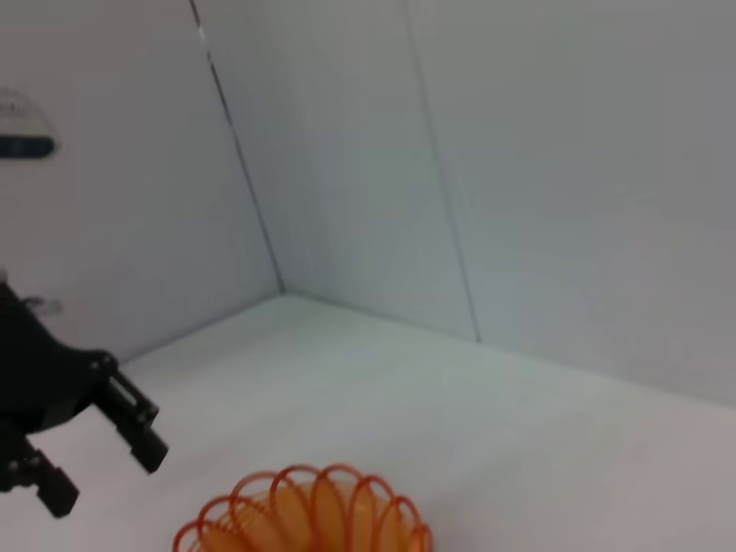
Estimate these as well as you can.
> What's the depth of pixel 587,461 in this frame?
It's roughly 45.2 cm from the lens.
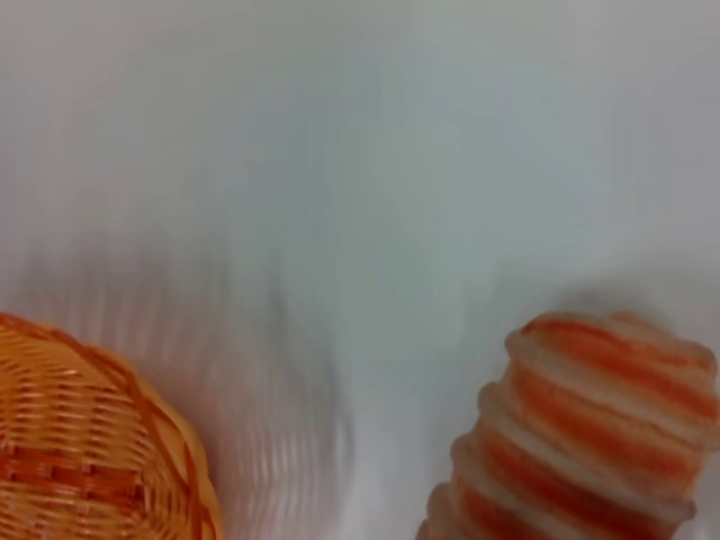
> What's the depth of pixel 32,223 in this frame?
It's roughly 30.4 cm from the lens.
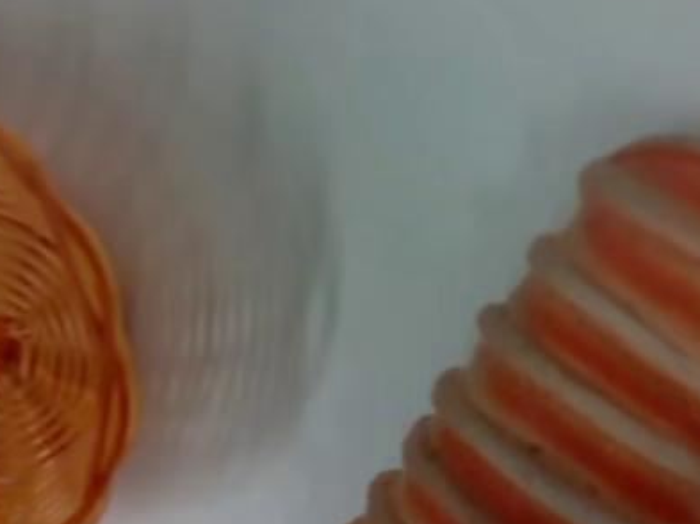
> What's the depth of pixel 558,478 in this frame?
It's roughly 20.3 cm from the lens.
